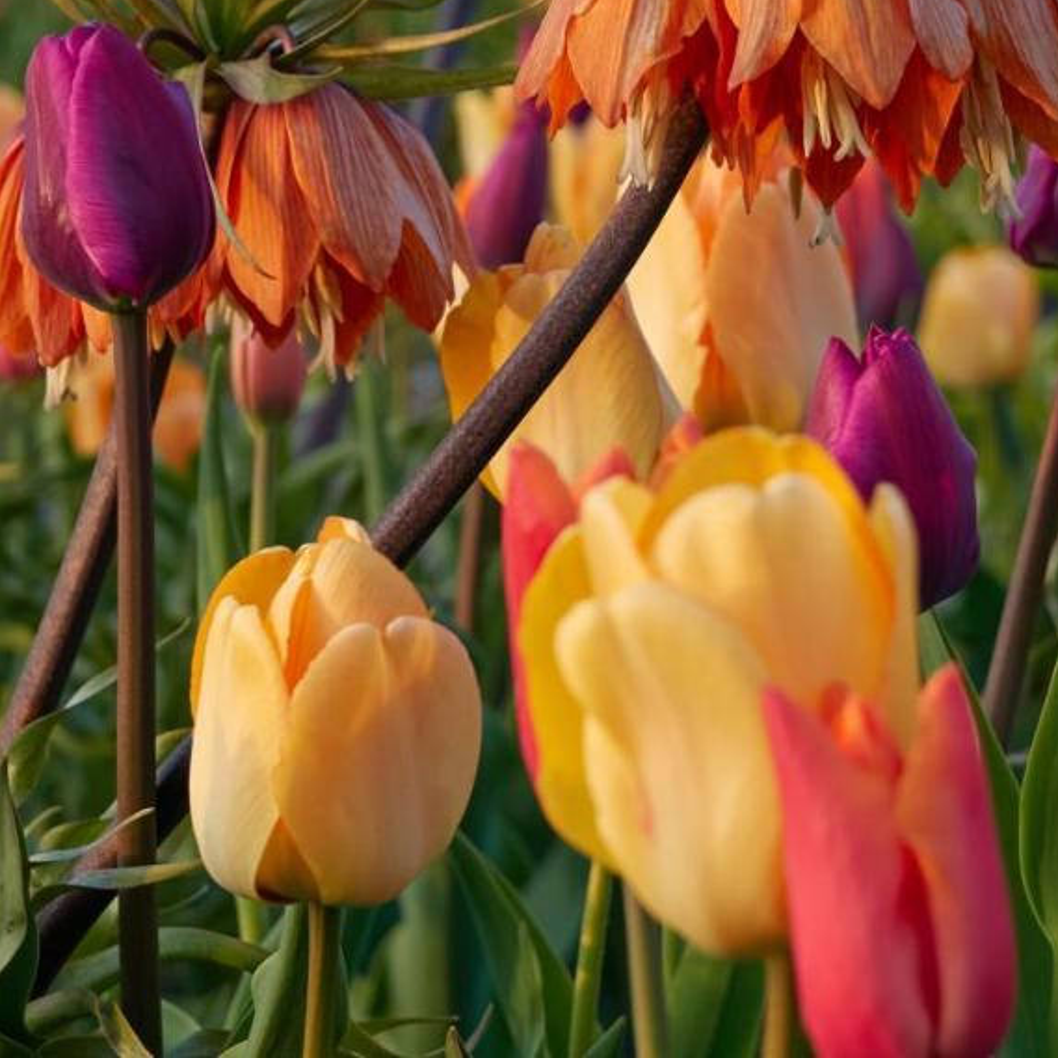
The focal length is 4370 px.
the flower stem @ x=132, y=661 how wide
(Unit: centimetres) Digits only.
=> 0.7
What is the true 3D distance from the flower stem @ x=132, y=661 to the brown stem @ x=445, y=463? (Unit: centimetres) Digits only.
=> 8.4
